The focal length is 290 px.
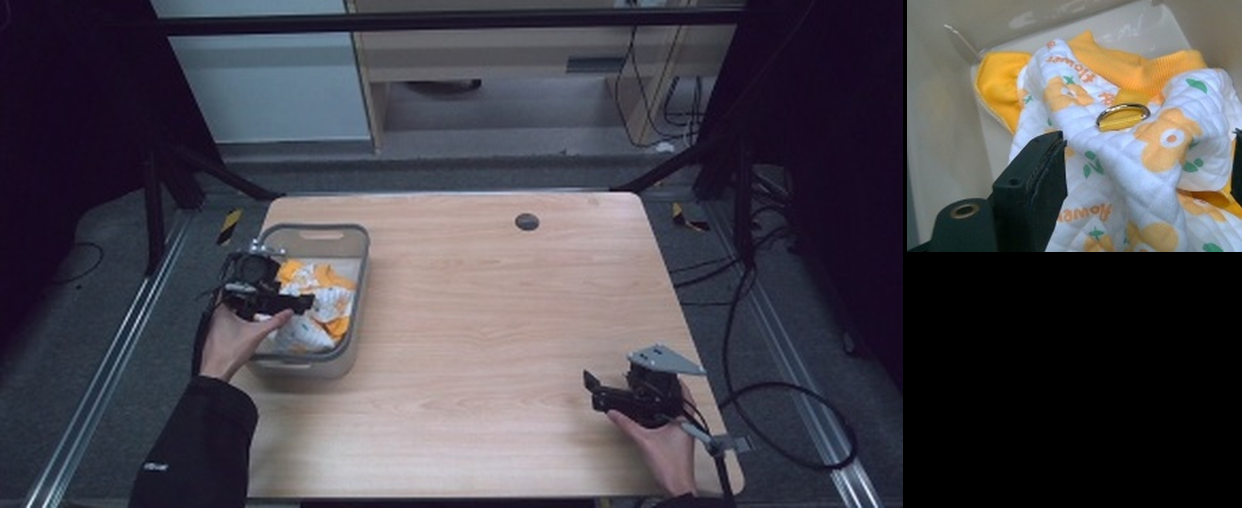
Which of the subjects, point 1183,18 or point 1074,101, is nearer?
point 1074,101

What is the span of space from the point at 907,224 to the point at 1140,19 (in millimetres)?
210

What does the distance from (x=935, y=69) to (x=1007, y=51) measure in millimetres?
52

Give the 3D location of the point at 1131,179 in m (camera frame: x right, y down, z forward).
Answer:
(0.021, 0.020, 0.105)

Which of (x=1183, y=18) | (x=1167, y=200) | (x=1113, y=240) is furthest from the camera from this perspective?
(x=1183, y=18)

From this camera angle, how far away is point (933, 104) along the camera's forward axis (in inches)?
7.05

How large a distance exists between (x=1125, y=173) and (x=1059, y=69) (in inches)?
3.45

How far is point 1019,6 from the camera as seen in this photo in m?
0.225

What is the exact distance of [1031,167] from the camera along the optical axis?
79 millimetres

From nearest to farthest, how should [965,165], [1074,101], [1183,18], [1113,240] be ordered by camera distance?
[1113,240] < [1074,101] < [965,165] < [1183,18]

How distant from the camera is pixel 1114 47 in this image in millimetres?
236

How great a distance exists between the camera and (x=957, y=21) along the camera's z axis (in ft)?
0.710

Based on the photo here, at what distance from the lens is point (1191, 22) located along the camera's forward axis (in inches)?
8.22

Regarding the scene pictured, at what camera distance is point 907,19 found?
0.185 metres

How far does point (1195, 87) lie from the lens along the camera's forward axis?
5.29 inches

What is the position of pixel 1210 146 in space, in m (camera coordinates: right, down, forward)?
(0.058, 0.009, 0.118)

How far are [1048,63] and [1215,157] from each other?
0.108 metres

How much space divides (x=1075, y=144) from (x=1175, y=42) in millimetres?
143

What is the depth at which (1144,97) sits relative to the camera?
16.3 cm

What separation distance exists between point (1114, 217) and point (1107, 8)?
18.0cm

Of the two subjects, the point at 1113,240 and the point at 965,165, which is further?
the point at 965,165

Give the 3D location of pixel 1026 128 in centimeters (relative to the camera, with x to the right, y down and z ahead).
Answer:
(-3.0, 0.2, 19.4)

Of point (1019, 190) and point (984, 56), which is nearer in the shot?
point (1019, 190)
